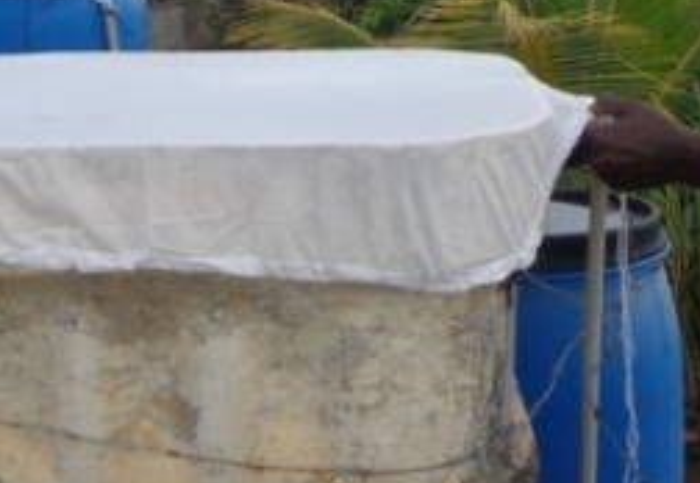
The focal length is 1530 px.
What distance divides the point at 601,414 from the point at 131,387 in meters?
0.94

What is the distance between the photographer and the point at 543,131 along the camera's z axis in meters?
1.80

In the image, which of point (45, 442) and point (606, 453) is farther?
point (606, 453)

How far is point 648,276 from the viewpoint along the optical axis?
2.53 meters

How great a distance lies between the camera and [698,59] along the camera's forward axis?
6.00 metres

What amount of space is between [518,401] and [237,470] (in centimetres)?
46

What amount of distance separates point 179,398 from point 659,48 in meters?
4.18

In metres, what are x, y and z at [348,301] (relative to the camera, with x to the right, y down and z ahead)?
(0.00, 0.07, 1.77)

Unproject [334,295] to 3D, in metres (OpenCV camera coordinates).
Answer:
(-0.02, 0.06, 1.77)

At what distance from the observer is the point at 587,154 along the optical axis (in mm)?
1971

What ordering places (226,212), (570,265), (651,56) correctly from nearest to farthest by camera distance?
(226,212) < (570,265) < (651,56)

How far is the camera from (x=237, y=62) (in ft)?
7.52

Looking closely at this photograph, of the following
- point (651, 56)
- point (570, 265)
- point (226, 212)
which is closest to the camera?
point (226, 212)

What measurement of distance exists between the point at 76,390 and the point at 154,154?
317mm

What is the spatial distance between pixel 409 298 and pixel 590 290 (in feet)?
1.57

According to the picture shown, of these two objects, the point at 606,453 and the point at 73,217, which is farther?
the point at 606,453

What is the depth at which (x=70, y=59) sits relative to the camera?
93.6 inches

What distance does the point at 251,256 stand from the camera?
1737 mm

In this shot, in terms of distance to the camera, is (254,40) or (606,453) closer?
(606,453)

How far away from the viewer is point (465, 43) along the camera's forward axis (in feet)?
17.4

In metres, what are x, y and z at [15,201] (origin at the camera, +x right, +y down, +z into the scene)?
(-0.38, -0.05, 1.71)

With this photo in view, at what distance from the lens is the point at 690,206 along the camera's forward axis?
6.10m

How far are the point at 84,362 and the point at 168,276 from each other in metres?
0.15
